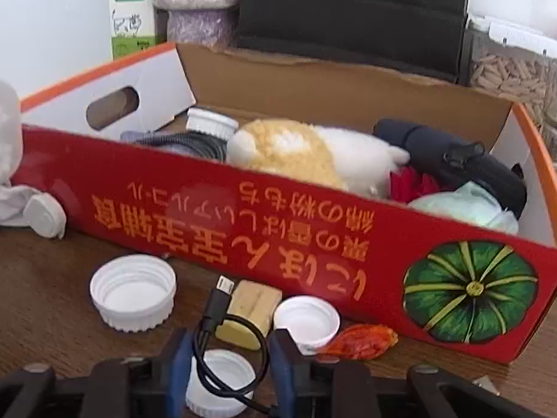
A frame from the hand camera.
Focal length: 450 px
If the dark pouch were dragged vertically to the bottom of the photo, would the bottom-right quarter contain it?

Yes

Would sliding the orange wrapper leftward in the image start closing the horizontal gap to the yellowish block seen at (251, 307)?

Yes

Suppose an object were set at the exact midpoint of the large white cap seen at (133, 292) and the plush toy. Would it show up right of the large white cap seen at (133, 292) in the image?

Yes

